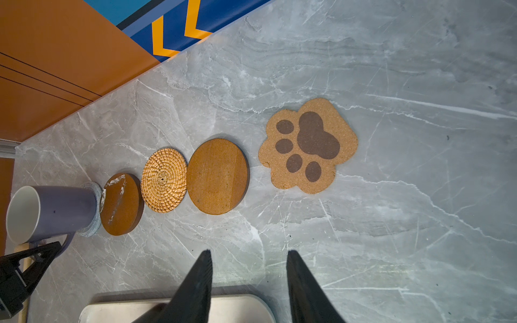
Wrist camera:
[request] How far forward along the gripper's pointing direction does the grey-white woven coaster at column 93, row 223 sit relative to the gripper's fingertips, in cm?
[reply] 20.9 centimeters from the fingertips.
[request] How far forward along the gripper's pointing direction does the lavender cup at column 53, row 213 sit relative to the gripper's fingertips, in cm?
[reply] 16.8 centimeters from the fingertips.
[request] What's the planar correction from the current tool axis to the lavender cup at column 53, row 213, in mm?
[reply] It's 338 millimeters left and 125 millimeters down.
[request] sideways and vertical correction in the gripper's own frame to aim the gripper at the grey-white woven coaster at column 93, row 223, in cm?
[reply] Shift 32.8 centimeters left and 18.9 centimeters down.
